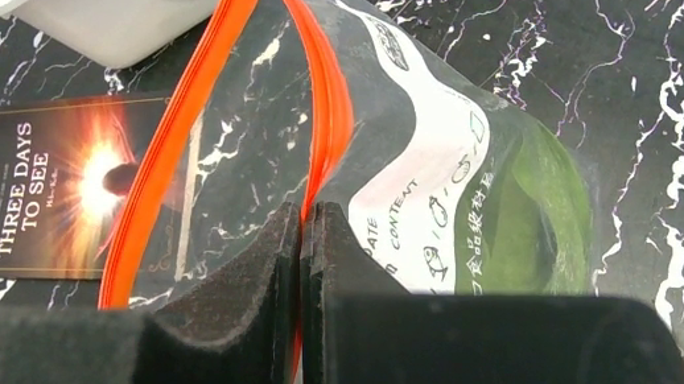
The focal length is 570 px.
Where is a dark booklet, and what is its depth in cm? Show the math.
Position in the image: (61, 148)
Opposite edges: (44, 277), (75, 99)
Size in the image = √((75 - 44)² + (277 - 99)²) = 181 px
True size ≈ 14.4 cm
Distance = focal length × true size / size in the image = 570 × 14.4 / 181 = 45.3 cm
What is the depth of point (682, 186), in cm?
34.4
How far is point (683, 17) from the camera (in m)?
0.378
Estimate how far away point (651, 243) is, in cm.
33.7
